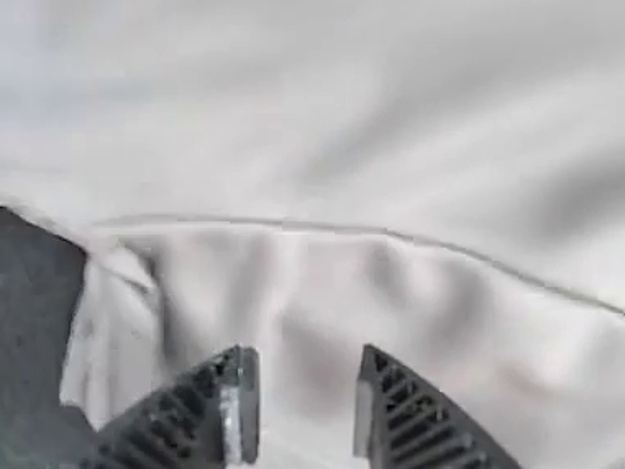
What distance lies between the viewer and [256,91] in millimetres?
164

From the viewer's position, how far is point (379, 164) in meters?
0.17

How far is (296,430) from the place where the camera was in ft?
0.62

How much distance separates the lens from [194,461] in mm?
103

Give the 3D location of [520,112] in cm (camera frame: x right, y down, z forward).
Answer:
(4.5, -2.7, 16.6)

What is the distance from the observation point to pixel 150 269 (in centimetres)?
17.0

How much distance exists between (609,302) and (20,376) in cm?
14.6

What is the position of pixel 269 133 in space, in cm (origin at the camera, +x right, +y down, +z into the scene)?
(-1.0, -2.3, 16.7)

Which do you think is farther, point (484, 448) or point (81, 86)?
point (81, 86)

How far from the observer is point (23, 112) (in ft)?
0.54

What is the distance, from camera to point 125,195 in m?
0.17

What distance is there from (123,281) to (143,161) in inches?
1.11

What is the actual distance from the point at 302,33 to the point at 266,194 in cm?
3.6

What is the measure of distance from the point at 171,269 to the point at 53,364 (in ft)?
0.15

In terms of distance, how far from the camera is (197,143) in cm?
16.8

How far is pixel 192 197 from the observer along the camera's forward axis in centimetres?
17.0

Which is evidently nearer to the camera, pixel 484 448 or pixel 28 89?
pixel 484 448

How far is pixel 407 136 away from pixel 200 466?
0.292 ft

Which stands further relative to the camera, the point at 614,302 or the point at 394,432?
the point at 614,302

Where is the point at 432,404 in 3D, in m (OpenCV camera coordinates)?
(0.018, 0.026, 0.115)

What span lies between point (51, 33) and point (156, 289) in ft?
0.20
